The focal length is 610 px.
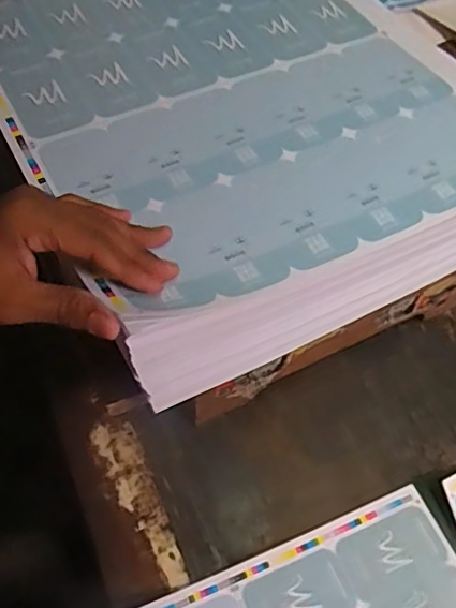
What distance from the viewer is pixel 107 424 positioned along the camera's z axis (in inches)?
23.30

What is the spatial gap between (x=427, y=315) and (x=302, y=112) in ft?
1.040

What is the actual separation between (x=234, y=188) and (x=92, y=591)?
39.0 centimetres

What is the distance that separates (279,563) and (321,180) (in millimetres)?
334

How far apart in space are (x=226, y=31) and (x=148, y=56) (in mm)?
80

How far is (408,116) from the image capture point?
1.610ft

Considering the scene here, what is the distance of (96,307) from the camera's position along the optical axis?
1.104 feet

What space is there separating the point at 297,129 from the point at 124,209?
156 mm

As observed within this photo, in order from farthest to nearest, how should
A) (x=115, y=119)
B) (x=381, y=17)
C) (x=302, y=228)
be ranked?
1. (x=381, y=17)
2. (x=115, y=119)
3. (x=302, y=228)

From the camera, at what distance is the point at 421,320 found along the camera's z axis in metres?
0.698

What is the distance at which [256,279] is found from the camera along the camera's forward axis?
39.1 cm

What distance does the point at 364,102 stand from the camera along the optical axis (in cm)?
49.3

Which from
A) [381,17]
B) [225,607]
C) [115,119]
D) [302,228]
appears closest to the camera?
[302,228]

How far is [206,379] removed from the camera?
0.473 metres

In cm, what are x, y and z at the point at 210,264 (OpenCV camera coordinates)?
(-1.2, -2.6, 39.8)

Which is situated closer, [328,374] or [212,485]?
[212,485]

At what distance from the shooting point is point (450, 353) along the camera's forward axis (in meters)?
0.682

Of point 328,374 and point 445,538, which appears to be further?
point 328,374

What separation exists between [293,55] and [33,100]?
0.226 metres

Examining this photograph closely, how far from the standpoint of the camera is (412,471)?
610 millimetres

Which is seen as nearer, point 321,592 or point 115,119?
point 115,119

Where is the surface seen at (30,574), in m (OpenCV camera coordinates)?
(-0.184, 0.251, 0.573)

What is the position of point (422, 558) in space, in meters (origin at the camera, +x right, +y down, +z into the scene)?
(0.172, 0.226, 0.570)
